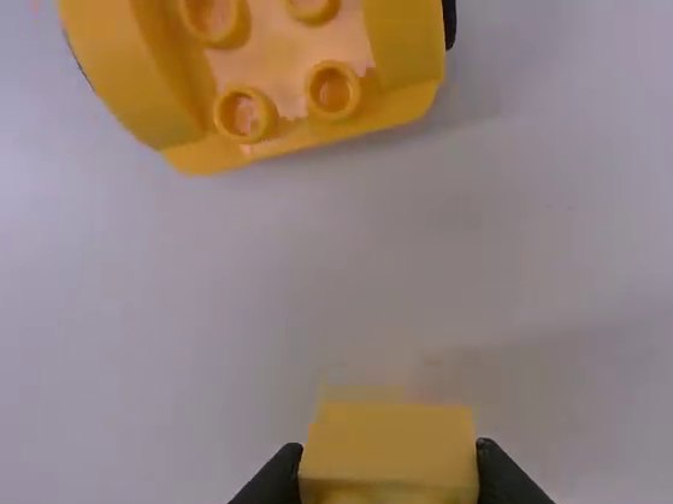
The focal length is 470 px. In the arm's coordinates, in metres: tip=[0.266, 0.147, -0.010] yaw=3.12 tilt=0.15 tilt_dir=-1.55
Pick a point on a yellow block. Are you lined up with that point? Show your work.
Yellow block: at (388, 439)
Where the gripper would land: (390, 467)
Offset right in the picture: about 0.000 m
Offset up in the picture: about 0.009 m
Picture right, in the arm's axes = (cos(yaw), sin(yaw)) = (cos(3.12), sin(3.12)) = (-1.000, 0.022)
Picture up, in the arm's axes = (-sin(yaw), cos(yaw)) = (-0.022, -1.000)
Move = offset right * picture right + offset up * picture up = 0.000 * (-1.000, 0.022) + 0.009 * (-0.022, -1.000) = (0.000, -0.009) m
New position = tip + move = (0.266, 0.147) + (0.000, -0.009) = (0.266, 0.138) m
Length of the move = sqrt(0.000^2 + (-0.009)^2) = 0.009 m
Lined up (within 0.02 m)? 0.009 < 0.02, so yes
